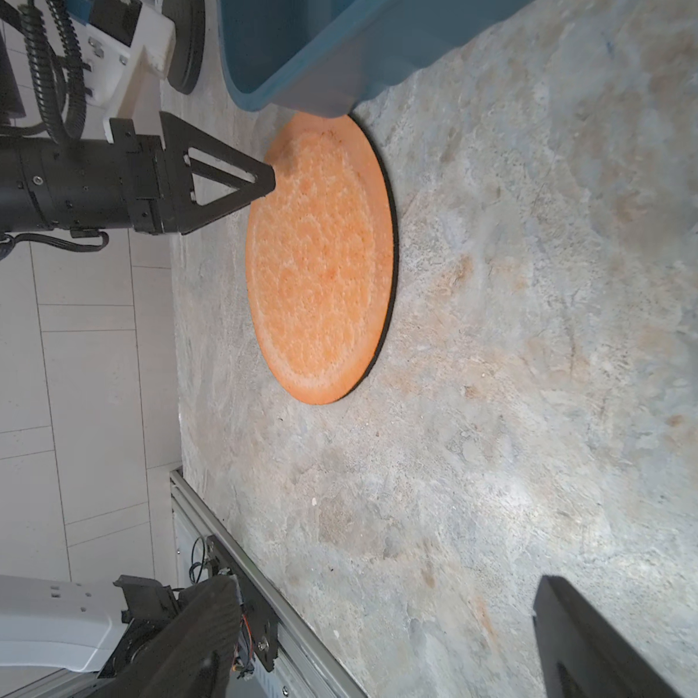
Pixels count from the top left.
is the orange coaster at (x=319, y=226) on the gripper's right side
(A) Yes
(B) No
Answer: (B) No
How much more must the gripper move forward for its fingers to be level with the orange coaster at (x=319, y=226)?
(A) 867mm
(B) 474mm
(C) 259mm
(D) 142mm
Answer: (C) 259mm
